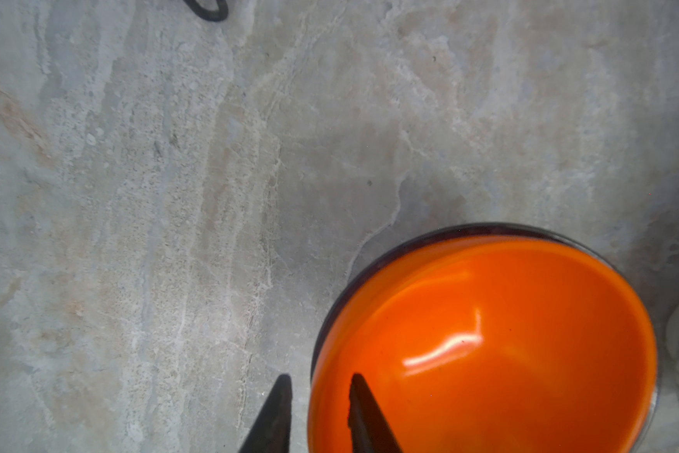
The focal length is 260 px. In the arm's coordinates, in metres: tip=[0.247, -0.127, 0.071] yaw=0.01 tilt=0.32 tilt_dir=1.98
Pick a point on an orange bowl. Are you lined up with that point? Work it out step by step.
Orange bowl: pixel (549, 367)
Where the gripper would land: (317, 388)
Gap right in the image: about 0.085 m
Gap up in the image: about 0.004 m
Image right, in the arm's axes = (cos(yaw), sin(yaw)) = (cos(0.01), sin(0.01)) = (1.000, 0.010)
Image up, in the arm's axes = (-sin(yaw), cos(yaw)) = (-0.010, 1.000)
Move = gap right * image right + gap up * image up = 0.085 * (1.000, 0.010) + 0.004 * (-0.010, 1.000) = (0.085, 0.005) m
Target = tip + move = (0.247, -0.127) + (0.085, 0.005) = (0.332, -0.122) m
Distance to move = sqrt(0.085^2 + 0.005^2) = 0.085 m
Lined up (within 0.02 m)? 0.085 >= 0.02, so no
